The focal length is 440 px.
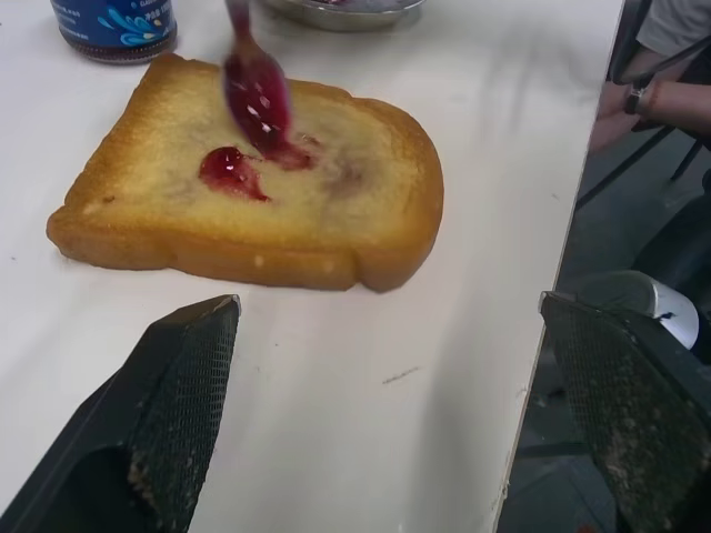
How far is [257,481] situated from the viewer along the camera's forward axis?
12.5cm

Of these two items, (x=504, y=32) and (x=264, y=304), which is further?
(x=504, y=32)

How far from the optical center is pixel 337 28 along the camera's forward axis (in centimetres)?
28.1

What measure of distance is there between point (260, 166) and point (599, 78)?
10.43 inches

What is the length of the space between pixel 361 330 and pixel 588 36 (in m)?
0.334

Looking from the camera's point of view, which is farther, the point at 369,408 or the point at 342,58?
the point at 342,58

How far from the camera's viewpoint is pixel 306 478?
12.8 centimetres

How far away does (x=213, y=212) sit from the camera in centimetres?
15.6

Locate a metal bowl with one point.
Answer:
[346, 8]

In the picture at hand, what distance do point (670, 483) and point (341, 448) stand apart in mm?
91

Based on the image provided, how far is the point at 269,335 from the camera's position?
0.153 metres

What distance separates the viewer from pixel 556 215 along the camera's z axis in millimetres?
213

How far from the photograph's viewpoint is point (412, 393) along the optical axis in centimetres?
14.9

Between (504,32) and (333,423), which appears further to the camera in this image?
(504,32)

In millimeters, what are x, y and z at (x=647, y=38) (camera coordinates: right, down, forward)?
(566, -455, 855)

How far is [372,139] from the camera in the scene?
0.195 m

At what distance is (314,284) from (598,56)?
0.308m

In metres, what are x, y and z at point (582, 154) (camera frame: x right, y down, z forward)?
(0.127, -0.065, 0.248)
